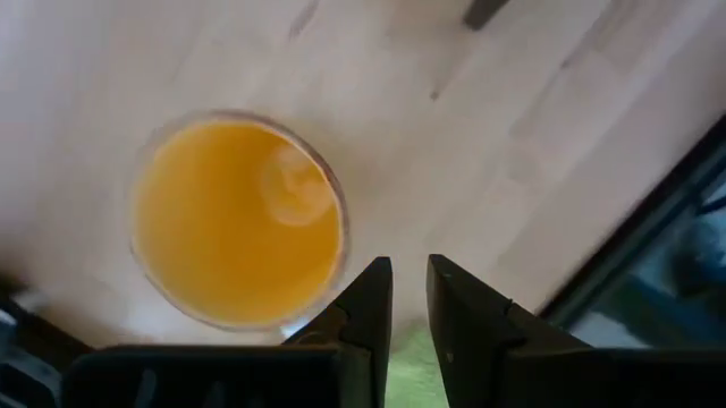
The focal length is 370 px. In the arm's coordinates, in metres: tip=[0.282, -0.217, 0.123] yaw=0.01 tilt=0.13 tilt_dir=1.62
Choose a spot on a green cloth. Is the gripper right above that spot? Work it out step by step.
Green cloth: at (414, 385)
Where the gripper would land: (384, 194)
Gap right in the image ~ 0.020 m
Gap up in the image ~ -0.122 m
Image right, in the arm's axes = (cos(yaw), sin(yaw)) = (cos(0.01), sin(0.01)) = (1.000, 0.010)
Image up, in the arm's axes = (-sin(yaw), cos(yaw)) = (-0.010, 1.000)
Move = gap right * image right + gap up * image up = 0.020 * (1.000, 0.010) + (-0.122) * (-0.010, 1.000) = (0.021, -0.122) m
New position = tip + move = (0.282, -0.217) + (0.021, -0.122) = (0.303, -0.339) m
Distance to move = sqrt(0.021**2 + (-0.122)**2) = 0.124 m
Lined up (within 0.02 m)? 0.124 >= 0.02, so no
